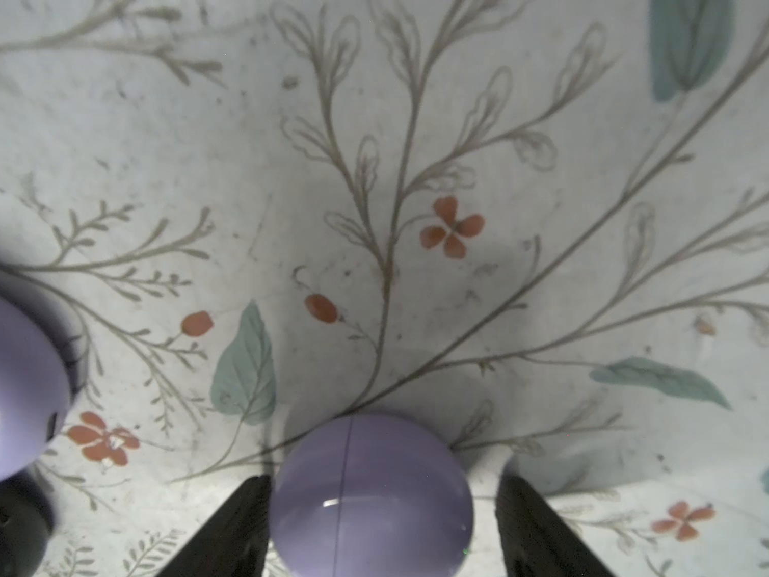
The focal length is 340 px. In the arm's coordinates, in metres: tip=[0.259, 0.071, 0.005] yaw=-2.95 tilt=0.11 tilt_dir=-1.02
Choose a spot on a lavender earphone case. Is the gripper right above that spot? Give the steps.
Lavender earphone case: pixel (370, 507)
Going straight down, the gripper lands at: (390, 495)
Offset right in the image ~ -0.003 m
Offset up in the image ~ 0.017 m (as if seen from straight overhead; perspective puts the point's pixel below the landing spot)
Image right, in the arm's axes = (cos(yaw), sin(yaw)) = (cos(-2.95), sin(-2.95)) = (-0.982, -0.190)
Image up, in the arm's axes = (-sin(yaw), cos(yaw)) = (0.190, -0.982)
Move = offset right * image right + offset up * image up = -0.003 * (-0.982, -0.190) + 0.017 * (0.190, -0.982) = (0.006, -0.016) m
Target = tip + move = (0.259, 0.071) + (0.006, -0.016) = (0.265, 0.055) m
Distance to move = sqrt(0.006**2 + (-0.016)**2) = 0.017 m
Lined up (within 0.02 m)? 0.017 < 0.02, so yes
